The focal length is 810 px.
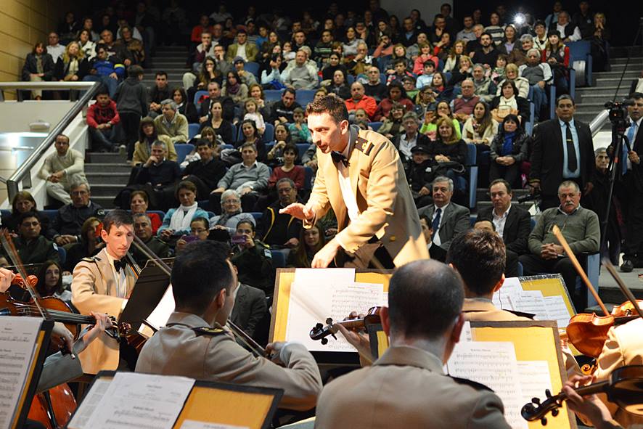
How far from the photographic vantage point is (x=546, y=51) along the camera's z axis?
1016 centimetres

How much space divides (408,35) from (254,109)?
144 inches

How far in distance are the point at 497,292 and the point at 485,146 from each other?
14.3ft

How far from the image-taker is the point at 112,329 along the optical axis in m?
3.54

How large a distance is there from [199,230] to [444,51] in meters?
5.72

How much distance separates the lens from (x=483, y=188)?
798 cm

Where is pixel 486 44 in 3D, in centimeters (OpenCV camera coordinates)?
(216, -222, 1056)

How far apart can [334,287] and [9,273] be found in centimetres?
157

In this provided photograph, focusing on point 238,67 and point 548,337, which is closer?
point 548,337

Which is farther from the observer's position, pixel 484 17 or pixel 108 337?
pixel 484 17

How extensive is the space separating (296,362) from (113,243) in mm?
2057

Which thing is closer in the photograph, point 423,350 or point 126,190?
point 423,350

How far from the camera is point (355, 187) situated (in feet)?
12.3

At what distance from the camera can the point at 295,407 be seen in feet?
7.54

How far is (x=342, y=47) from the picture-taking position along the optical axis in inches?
450

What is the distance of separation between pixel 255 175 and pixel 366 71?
3144 millimetres

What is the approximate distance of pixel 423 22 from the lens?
11945 mm

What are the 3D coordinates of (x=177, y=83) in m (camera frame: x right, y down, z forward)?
(-2.09, -1.89, 11.69)

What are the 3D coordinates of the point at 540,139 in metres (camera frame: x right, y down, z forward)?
(1.89, -0.65, 6.96)

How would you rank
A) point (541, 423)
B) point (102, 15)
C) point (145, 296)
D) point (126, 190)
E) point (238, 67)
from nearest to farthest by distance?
point (541, 423) < point (145, 296) < point (126, 190) < point (238, 67) < point (102, 15)

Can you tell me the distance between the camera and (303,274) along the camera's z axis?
3529 millimetres

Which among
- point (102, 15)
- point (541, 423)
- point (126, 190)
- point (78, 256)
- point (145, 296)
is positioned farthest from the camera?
point (102, 15)

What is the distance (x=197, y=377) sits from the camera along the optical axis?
221 cm
